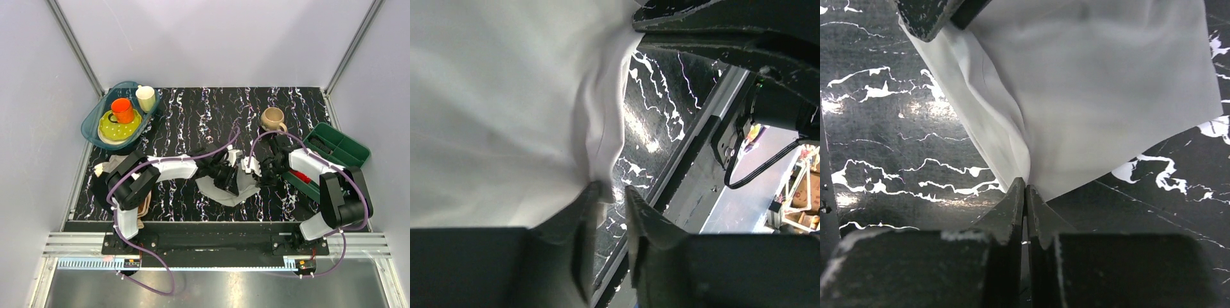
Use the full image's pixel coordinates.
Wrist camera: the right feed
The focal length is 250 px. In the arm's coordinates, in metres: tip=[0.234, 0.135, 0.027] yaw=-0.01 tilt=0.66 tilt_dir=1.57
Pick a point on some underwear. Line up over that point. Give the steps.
Underwear: pixel (1095, 83)
Going straight down, the gripper lands at: (1025, 179)
Gap right in the image ≈ 0.043 m
Gap up in the image ≈ 0.061 m
Image right, in the arm's axes = (cos(yaw), sin(yaw)) = (cos(-0.01), sin(-0.01)) = (1.000, -0.010)
Image up, in the arm's axes = (-sin(yaw), cos(yaw)) = (0.010, 1.000)
Move = gap right * image right + gap up * image up = 0.043 * (1.000, -0.010) + 0.061 * (0.010, 1.000) = (0.044, 0.061) m
Goal = tip + move = (0.234, 0.135) + (0.044, 0.061) = (0.278, 0.196) m
Length of the move = sqrt(0.044^2 + 0.061^2) = 0.075 m
Lined up before moving (within 0.02 m)? 0.075 >= 0.02, so no
